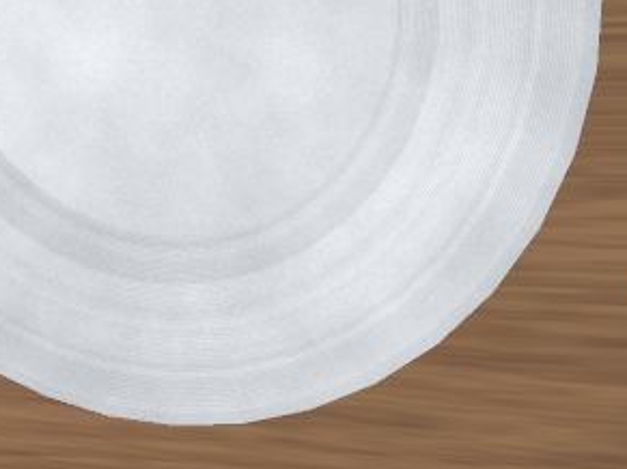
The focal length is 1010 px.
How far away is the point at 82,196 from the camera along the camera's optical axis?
0.24 metres

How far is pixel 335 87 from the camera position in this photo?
218 mm

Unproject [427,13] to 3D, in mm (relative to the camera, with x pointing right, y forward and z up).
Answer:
(23, 206, 45)

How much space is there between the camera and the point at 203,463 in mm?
261

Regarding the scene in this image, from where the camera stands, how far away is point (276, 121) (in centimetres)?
22.3

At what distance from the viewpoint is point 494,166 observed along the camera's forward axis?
8.07 inches

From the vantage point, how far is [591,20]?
189 millimetres

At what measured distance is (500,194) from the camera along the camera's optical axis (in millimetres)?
205

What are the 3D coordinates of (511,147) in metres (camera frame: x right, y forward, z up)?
(0.039, 0.203, 0.018)

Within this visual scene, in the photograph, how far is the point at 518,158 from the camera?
0.664 feet

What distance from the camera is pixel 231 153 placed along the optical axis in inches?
8.99
